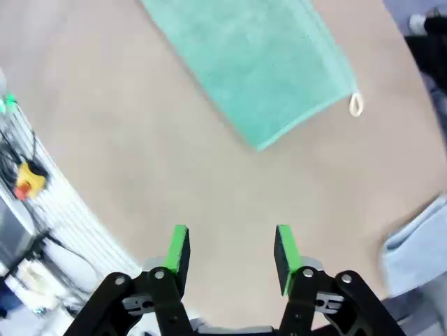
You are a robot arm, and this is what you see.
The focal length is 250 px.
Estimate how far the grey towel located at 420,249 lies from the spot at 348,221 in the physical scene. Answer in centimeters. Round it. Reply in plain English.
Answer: Just about 17 cm.
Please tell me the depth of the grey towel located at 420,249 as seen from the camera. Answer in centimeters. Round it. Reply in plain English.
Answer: About 35 cm from the camera.
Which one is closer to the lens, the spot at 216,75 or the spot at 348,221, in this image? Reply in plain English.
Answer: It looks like the spot at 216,75 is nearer.
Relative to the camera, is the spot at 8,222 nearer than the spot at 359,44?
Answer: no
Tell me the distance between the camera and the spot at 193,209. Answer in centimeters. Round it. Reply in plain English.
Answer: Its depth is about 40 cm.
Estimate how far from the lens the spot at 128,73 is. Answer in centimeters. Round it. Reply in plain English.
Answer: Estimated at 33 cm.
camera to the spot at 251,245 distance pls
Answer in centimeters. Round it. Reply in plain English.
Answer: Around 41 cm.
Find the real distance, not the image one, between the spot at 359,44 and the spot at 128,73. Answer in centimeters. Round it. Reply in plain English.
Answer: Estimated: 32 cm.
